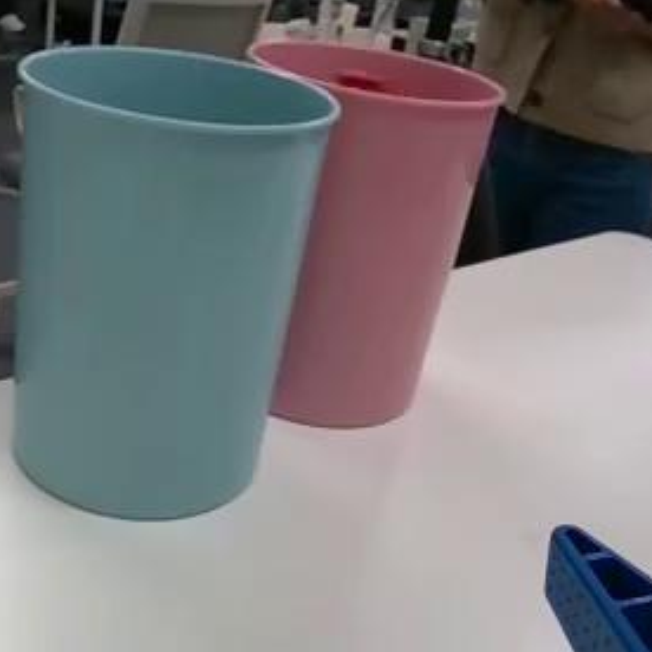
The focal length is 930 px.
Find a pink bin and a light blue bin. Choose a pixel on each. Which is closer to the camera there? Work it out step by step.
Pink bin: at (369, 251), depth ≈ 53.1 cm
Light blue bin: at (154, 296), depth ≈ 41.3 cm
Comparison: 41.3 < 53.1
Answer: light blue bin
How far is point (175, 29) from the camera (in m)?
1.671
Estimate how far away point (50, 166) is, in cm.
40.2
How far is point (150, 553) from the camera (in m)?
0.453
